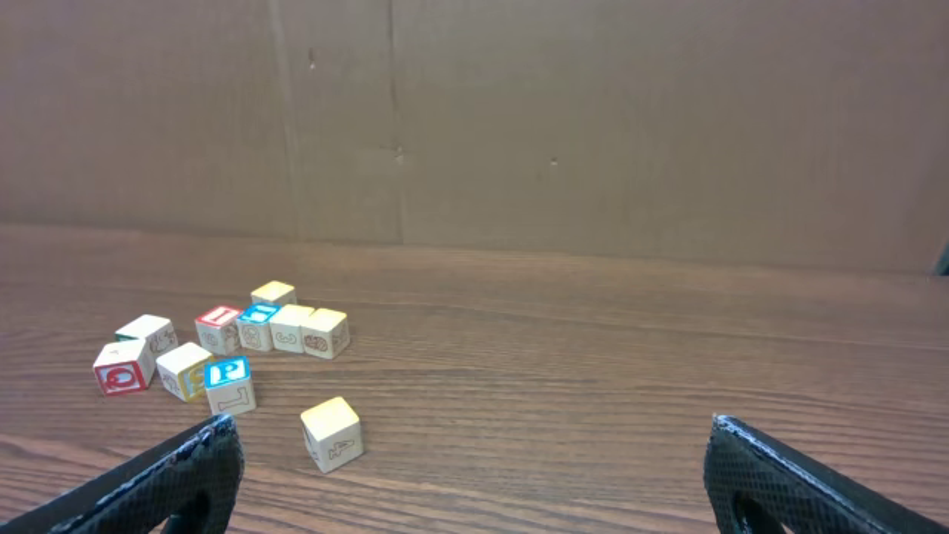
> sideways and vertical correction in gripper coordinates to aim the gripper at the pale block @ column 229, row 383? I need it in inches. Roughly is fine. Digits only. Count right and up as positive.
[-7, -6]
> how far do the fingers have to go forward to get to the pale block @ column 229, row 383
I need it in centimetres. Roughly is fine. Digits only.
21
